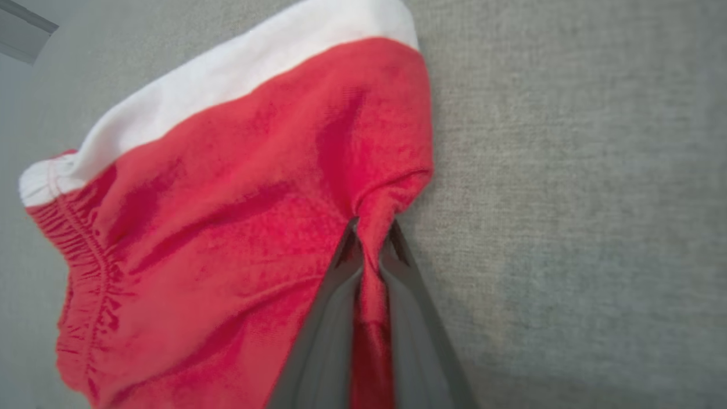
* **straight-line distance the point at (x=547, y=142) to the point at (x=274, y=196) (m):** 0.097
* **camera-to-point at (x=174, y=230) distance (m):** 0.128
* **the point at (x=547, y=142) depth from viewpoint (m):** 0.086
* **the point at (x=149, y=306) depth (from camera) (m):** 0.132
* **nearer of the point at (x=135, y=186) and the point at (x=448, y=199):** point at (x=448, y=199)
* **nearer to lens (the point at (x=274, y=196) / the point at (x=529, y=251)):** point at (x=529, y=251)
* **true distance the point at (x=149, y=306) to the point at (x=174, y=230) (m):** 0.040
